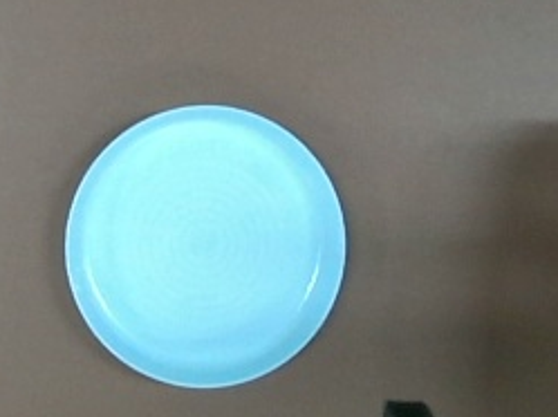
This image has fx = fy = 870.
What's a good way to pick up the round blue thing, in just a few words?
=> Grip it by the rim.
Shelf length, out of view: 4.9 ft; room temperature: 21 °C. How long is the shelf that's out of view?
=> The shelf is 4.9 ft long.
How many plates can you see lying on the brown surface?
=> There is one plate.
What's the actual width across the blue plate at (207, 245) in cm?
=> Maybe 18.7 cm.
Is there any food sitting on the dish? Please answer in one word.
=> No
